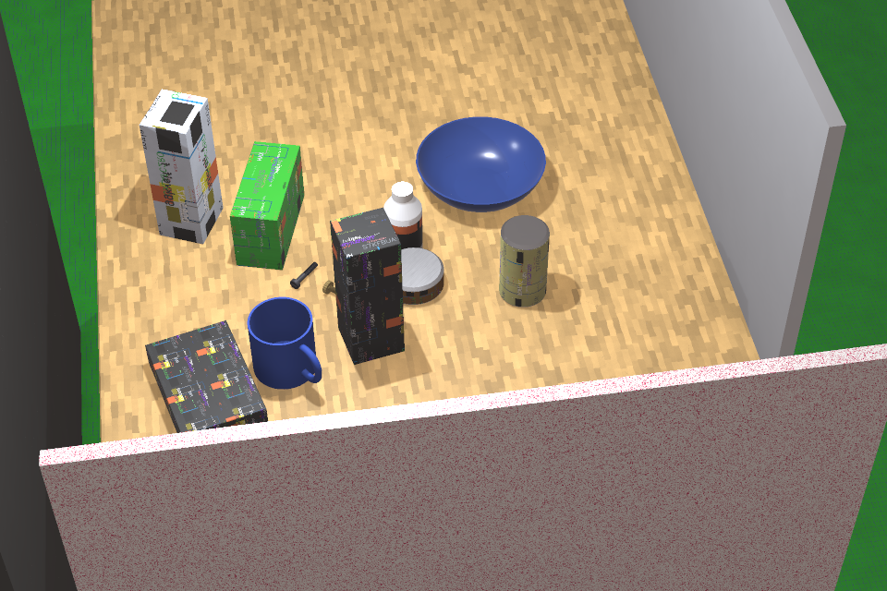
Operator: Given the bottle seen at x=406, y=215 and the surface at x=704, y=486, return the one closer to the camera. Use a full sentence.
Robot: Of the bottle seen at x=406, y=215 and the surface at x=704, y=486, the lower depth value goes to the surface at x=704, y=486.
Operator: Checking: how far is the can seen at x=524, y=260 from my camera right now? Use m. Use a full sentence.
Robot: The estimated depth of the can seen at x=524, y=260 from the camera is 2.21 meters.
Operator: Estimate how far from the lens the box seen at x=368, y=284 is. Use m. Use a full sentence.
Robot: In this image, the depth of the box seen at x=368, y=284 is roughly 2.11 meters.
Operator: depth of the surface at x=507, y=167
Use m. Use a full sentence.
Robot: The surface at x=507, y=167 lies at roughly 2.47 meters from the camera.
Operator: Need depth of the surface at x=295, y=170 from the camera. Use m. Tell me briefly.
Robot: The surface at x=295, y=170 is at a depth of 2.35 meters.
